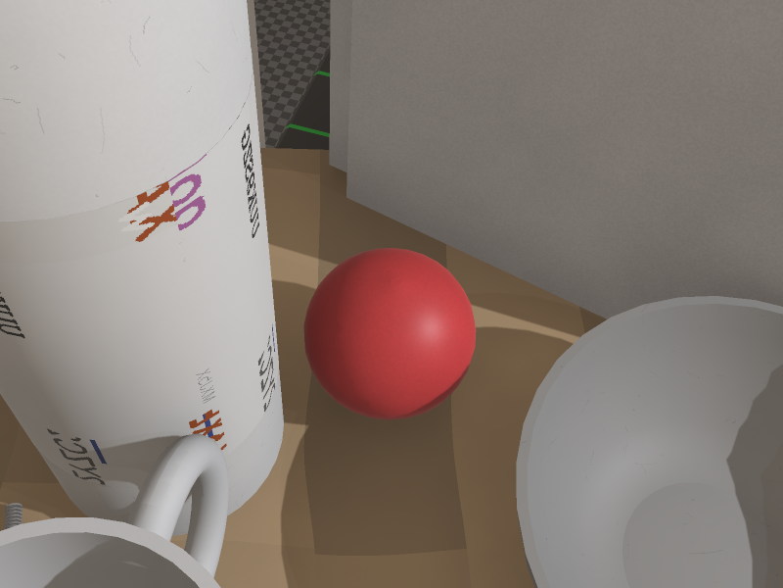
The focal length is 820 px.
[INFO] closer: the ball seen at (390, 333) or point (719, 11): point (719, 11)
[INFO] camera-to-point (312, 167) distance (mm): 352
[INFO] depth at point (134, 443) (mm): 201
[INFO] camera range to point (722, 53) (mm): 217
